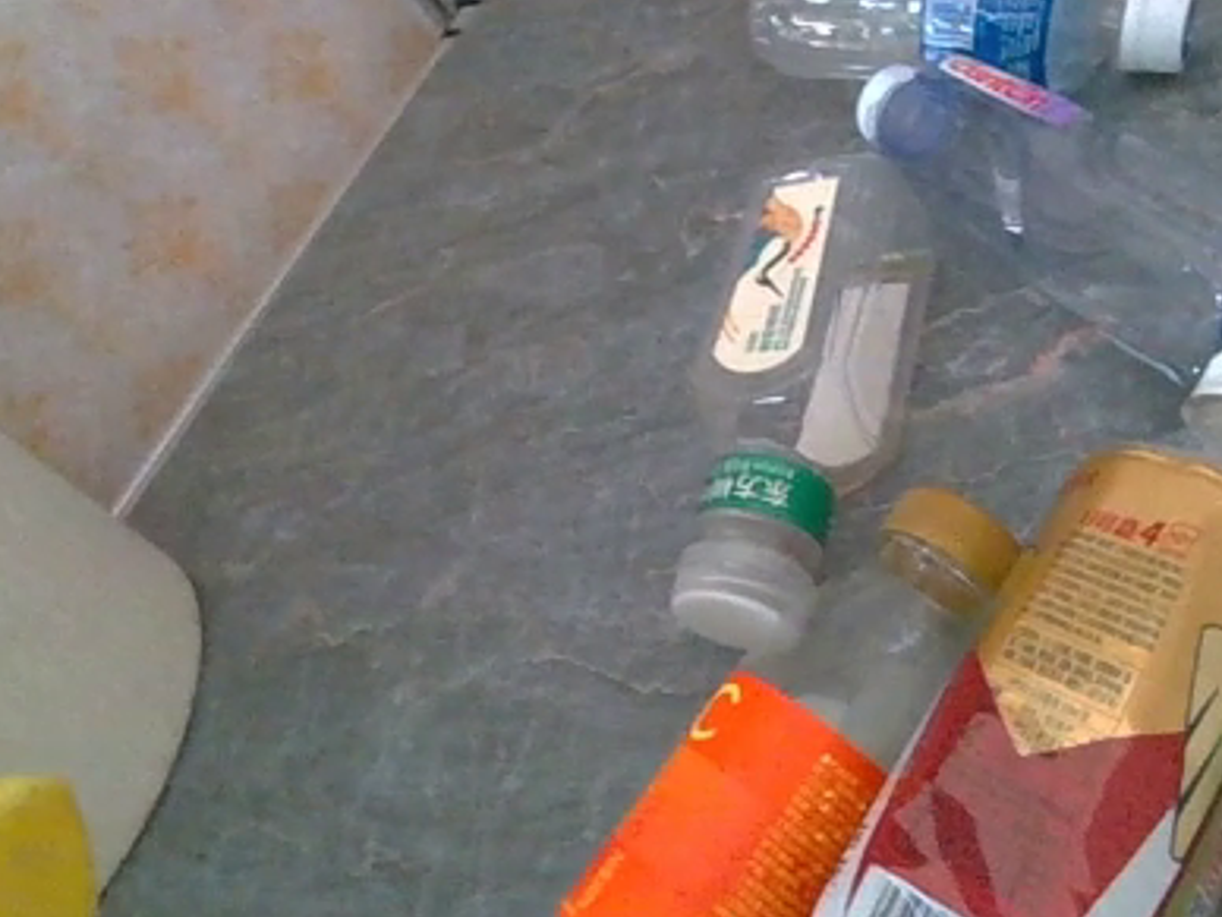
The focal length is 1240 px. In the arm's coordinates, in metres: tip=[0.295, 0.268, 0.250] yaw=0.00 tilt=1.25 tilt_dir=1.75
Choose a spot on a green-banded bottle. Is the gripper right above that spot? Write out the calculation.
Green-banded bottle: at (798, 367)
Where the gripper would land: below the image
Offset right in the image: about -0.060 m
Offset up in the image: about 0.215 m
Image right, in the arm's axes = (cos(yaw), sin(yaw)) = (cos(0.00), sin(0.00)) = (1.000, 0.000)
Image up, in the arm's axes = (-sin(yaw), cos(yaw)) = (0.000, 1.000)
Move = offset right * image right + offset up * image up = -0.060 * (1.000, 0.000) + 0.215 * (0.000, 1.000) = (-0.060, 0.215) m
Target = tip + move = (0.295, 0.268) + (-0.060, 0.215) = (0.235, 0.483) m
Distance to move = sqrt((-0.060)^2 + 0.215^2) = 0.223 m
Lined up (within 0.02 m)? 0.223 >= 0.02, so no
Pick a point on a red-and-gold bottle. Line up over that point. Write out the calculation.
Red-and-gold bottle: at (1097, 808)
Where the gripper would land: below the image
Offset right in the image: about -0.003 m
Offset up in the image: about 0.067 m
Image right, in the arm's axes = (cos(yaw), sin(yaw)) = (cos(0.00), sin(0.00)) = (1.000, 0.000)
Image up, in the arm's axes = (-sin(yaw), cos(yaw)) = (0.000, 1.000)
Move = offset right * image right + offset up * image up = -0.003 * (1.000, 0.000) + 0.067 * (0.000, 1.000) = (-0.003, 0.067) m
Target = tip + move = (0.295, 0.268) + (-0.003, 0.067) = (0.292, 0.335) m
Distance to move = sqrt((-0.003)^2 + 0.067^2) = 0.067 m
Lined up before moving (within 0.02 m)? 0.067 >= 0.02, so no
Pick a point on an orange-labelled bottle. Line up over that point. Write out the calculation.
Orange-labelled bottle: at (735, 871)
Where the gripper would land: below the image
Offset right in the image: about -0.088 m
Offset up in the image: about 0.072 m
Image right, in the arm's axes = (cos(yaw), sin(yaw)) = (cos(0.00), sin(0.00)) = (1.000, 0.000)
Image up, in the arm's axes = (-sin(yaw), cos(yaw)) = (0.000, 1.000)
Move = offset right * image right + offset up * image up = -0.088 * (1.000, 0.000) + 0.072 * (0.000, 1.000) = (-0.088, 0.072) m
Target = tip + move = (0.295, 0.268) + (-0.088, 0.072) = (0.207, 0.340) m
Distance to move = sqrt((-0.088)^2 + 0.072^2) = 0.114 m
Lined up before moving (within 0.02 m)? 0.114 >= 0.02, so no
